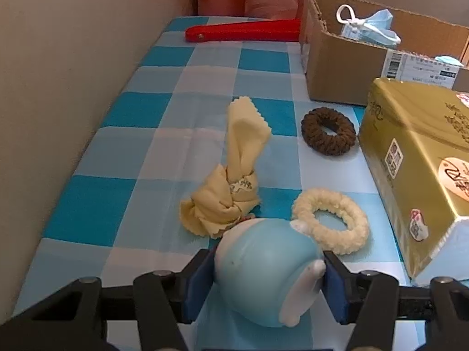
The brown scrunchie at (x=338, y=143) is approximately 0.044 m in width.
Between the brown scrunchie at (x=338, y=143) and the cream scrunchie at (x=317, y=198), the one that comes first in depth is the cream scrunchie.
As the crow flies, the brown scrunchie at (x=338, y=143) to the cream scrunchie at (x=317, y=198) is 0.059 m.
